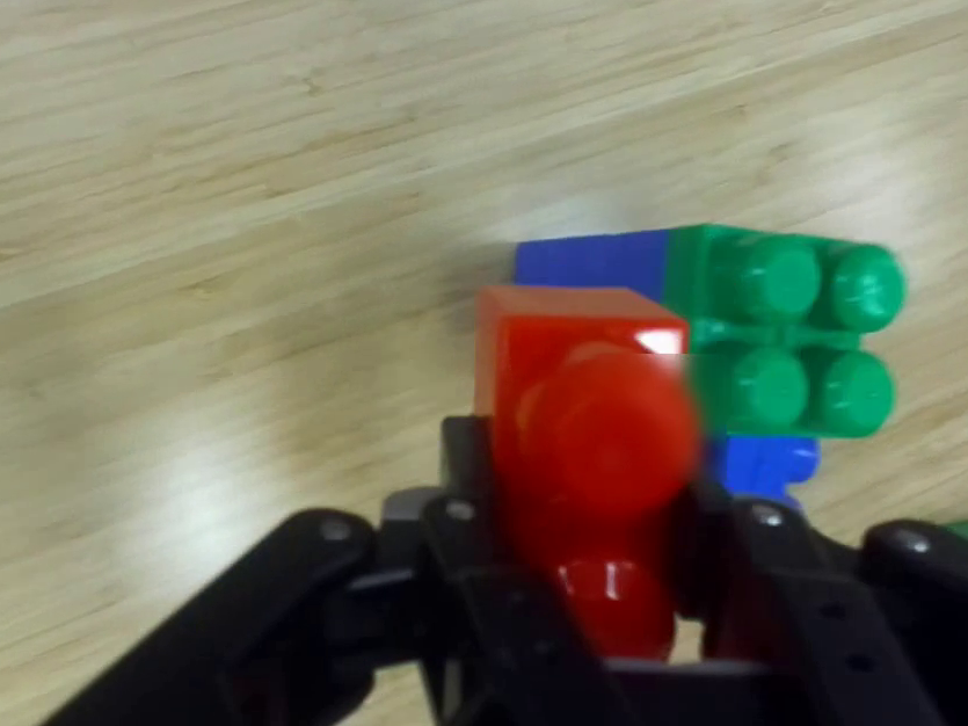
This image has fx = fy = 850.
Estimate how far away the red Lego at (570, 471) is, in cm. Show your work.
Real size ≈ 3.2 cm
Opposite edges: (495, 470), (692, 475)
Size in the image = √((692 - 495)² + (475 - 470)²) = 197 px
Distance from the camera = focal length · real size / size in the image = 850 · 3.2 / 197 = 13.8 cm
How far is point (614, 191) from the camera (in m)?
0.374
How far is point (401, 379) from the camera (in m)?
0.355
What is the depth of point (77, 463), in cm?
32.1
